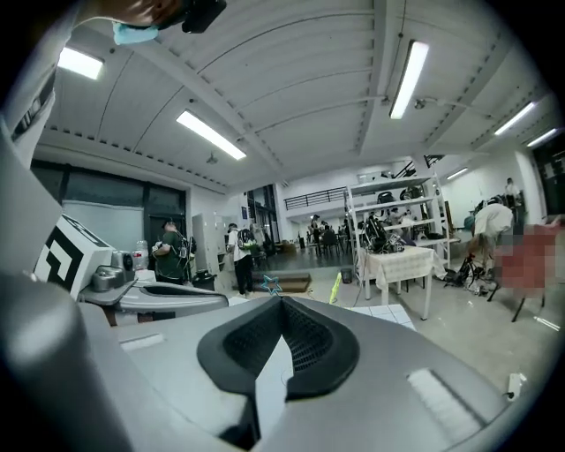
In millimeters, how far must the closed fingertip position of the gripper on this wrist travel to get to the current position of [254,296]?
2916

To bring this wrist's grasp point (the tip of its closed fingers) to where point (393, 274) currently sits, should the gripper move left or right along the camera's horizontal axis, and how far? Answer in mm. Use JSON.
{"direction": "right", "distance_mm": 1016}

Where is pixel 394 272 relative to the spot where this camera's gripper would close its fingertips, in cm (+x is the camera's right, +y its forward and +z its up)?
(102.4, 87.0, -33.9)

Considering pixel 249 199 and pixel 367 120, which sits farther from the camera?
pixel 249 199

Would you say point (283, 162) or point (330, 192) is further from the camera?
point (330, 192)

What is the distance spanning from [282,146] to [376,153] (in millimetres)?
2277

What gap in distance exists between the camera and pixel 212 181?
3.303m

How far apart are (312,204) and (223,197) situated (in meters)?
3.423

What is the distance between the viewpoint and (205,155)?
2.269 m

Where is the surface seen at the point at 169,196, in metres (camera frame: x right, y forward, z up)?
(-2.682, 2.549, 0.780)

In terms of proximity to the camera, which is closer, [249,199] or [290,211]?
[249,199]

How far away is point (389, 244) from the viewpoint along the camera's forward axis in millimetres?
1215

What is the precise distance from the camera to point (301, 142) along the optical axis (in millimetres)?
2408

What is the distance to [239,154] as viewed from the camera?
78.18 inches

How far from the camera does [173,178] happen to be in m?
2.355

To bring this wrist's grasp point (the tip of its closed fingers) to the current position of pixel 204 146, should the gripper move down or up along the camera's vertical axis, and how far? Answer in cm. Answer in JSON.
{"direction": "up", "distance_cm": 157.9}

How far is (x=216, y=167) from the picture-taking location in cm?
275.0

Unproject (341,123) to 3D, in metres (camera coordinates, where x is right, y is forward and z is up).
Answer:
(1.040, 1.886, 1.887)

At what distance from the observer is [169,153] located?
1.860 meters

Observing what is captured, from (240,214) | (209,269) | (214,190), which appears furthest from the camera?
(240,214)

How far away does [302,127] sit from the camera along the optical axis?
1996 mm

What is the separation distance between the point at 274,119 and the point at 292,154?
1.079 metres

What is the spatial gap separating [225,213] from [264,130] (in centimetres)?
262.6

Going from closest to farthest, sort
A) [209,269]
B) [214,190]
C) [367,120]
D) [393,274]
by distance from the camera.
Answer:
[393,274]
[367,120]
[209,269]
[214,190]

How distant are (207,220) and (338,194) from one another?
188.69 inches

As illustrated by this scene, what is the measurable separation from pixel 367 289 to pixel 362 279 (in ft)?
1.643

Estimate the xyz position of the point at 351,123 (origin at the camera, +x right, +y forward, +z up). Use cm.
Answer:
(124.9, 187.2, 192.0)
